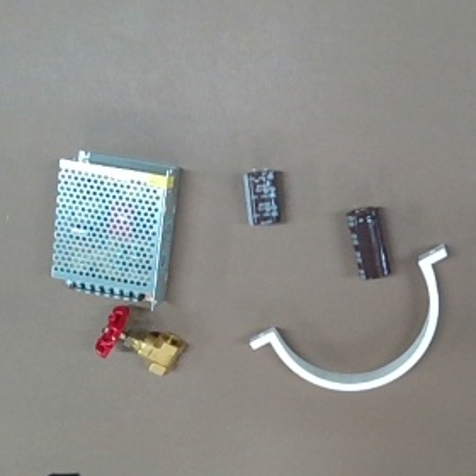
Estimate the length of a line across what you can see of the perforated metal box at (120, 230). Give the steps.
True size ≈ 10.7 cm
Opposite edges: (54, 223), (171, 236)
Apparent size = √((171 - 54)² + (236 - 223)²) = 118 px
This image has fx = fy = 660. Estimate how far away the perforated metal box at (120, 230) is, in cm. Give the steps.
Depth = focal length · true size / apparent size = 660 · 10.7 / 118 = 59.8 cm
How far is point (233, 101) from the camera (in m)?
0.59
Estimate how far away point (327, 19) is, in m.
0.57
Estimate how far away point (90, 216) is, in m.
0.59
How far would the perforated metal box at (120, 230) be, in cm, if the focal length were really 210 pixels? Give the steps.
Depth = focal length · true size / apparent size = 210 · 10.7 / 118 = 19.0 cm
